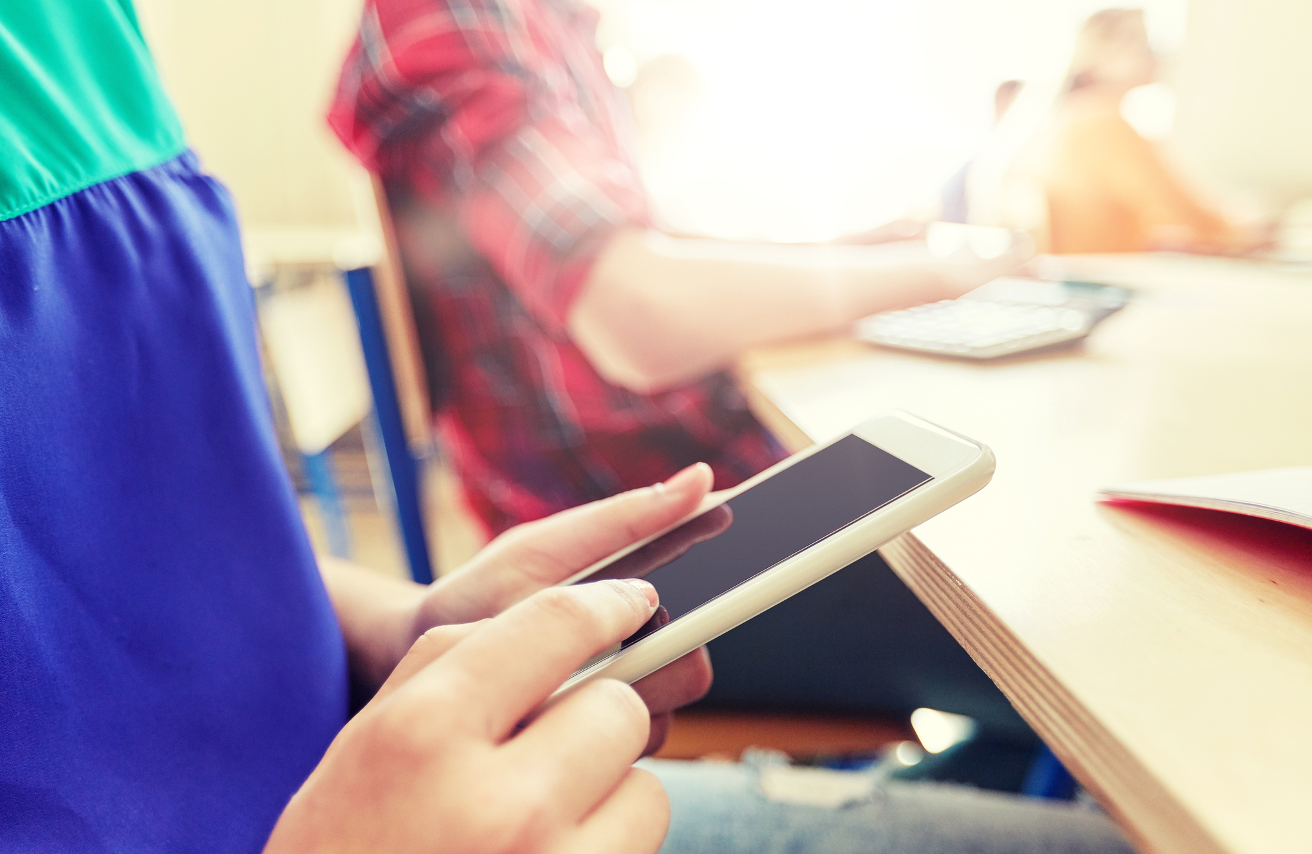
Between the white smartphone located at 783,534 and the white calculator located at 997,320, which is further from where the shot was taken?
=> the white calculator
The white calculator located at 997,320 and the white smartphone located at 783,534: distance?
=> about 239 mm
